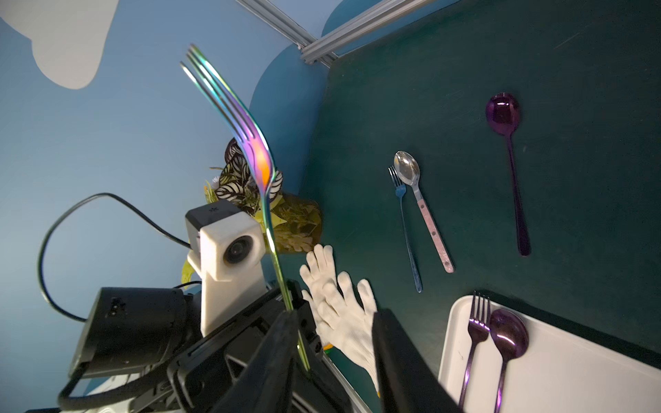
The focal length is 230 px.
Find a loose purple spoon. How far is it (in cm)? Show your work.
Pixel: (515, 193)
Edge pixels: (499, 93), (530, 251)
Size in pixels = √((530 − 499)² + (251 − 93)²) = 161 px
True size ≈ 20.6 cm
Distance from the camera = focal length × true size ÷ size in pixels = 230 × 20.6 ÷ 161 = 29.4 cm
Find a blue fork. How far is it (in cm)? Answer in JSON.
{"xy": [405, 229], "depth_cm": 42.4}
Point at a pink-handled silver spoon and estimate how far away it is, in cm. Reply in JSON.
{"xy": [425, 214], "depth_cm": 39.0}
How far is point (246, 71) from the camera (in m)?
0.624
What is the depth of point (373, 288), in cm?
45.0
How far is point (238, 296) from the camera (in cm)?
15.6
